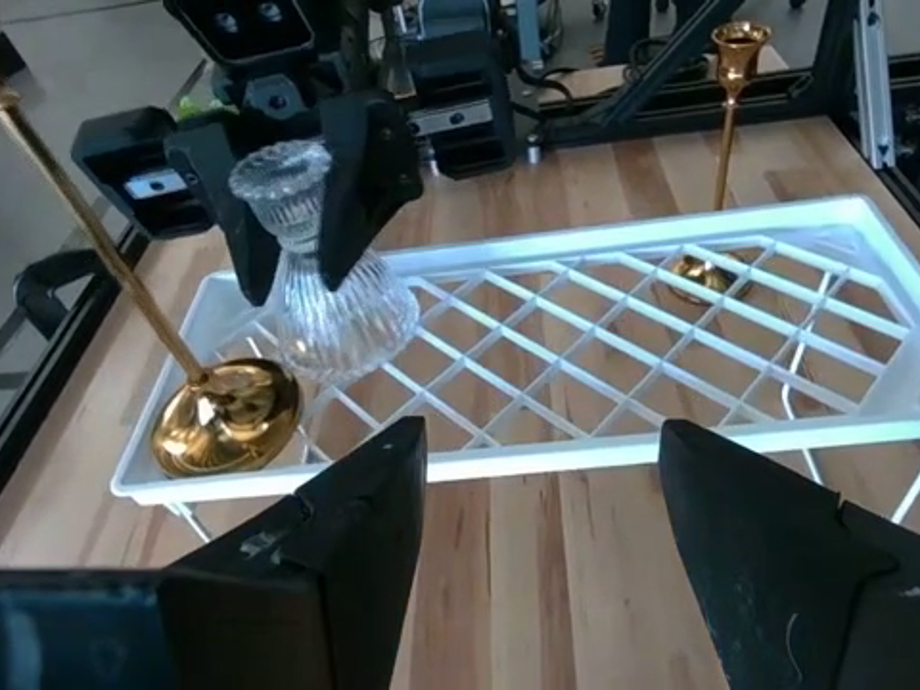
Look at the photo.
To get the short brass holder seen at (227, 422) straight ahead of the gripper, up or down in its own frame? down
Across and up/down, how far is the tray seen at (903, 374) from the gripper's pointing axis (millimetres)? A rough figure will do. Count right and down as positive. (+163, +42)
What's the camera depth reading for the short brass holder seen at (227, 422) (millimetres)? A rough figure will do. 263
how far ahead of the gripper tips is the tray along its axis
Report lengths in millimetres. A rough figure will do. 143
